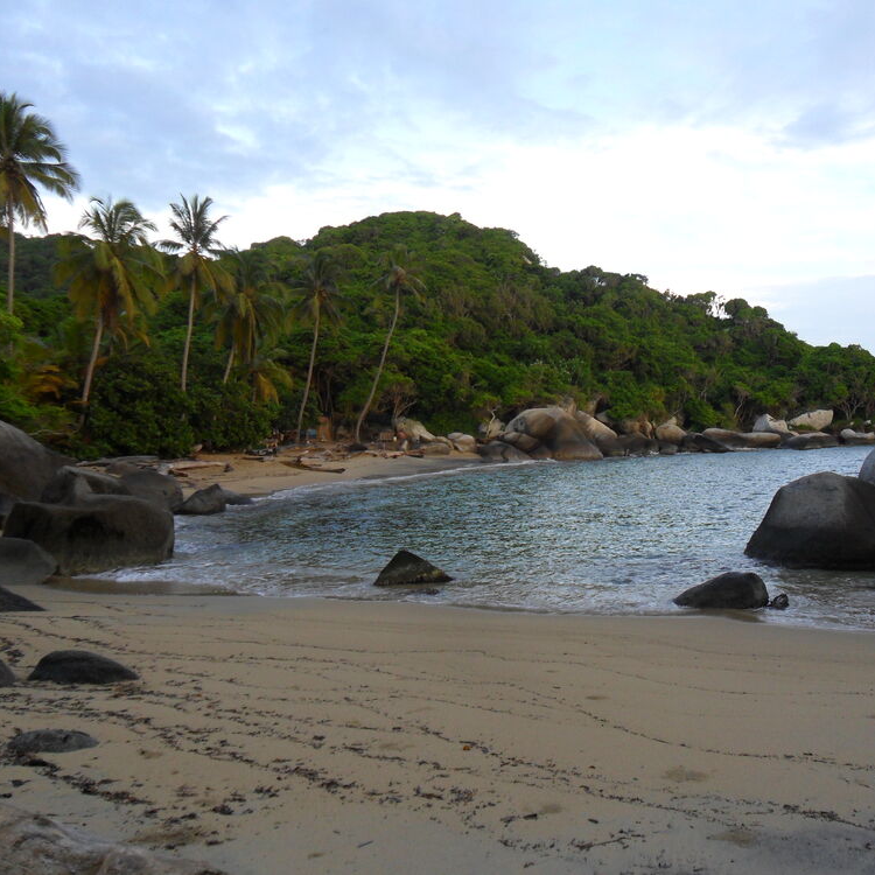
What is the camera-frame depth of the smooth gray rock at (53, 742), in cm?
450.0
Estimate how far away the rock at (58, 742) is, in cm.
450.0
